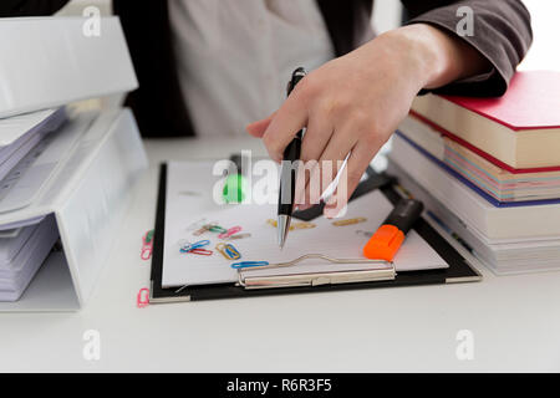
| sensor-to-orange highlighter at (393, 230) distance | 56 cm |
| camera-to-clipboard at (242, 290) distance | 52 cm |
| the orange highlighter at (393, 230) / the black pen at (289, 172) distance | 9 cm |
| distance between the spot at pixel (432, 180) and the loose paper sheet at (264, 234) | 15 cm |
| distance from camera to the black pen at (289, 172) | 54 cm |
| Distance (the metal clipboard clip at (315, 277), the clipboard at (242, 290)) | 5 cm |
| viewer distance to the metal clipboard clip at (315, 277) | 52 cm |
| est. distance the spot at pixel (123, 224) to the spot at pixel (25, 54) | 16 cm |
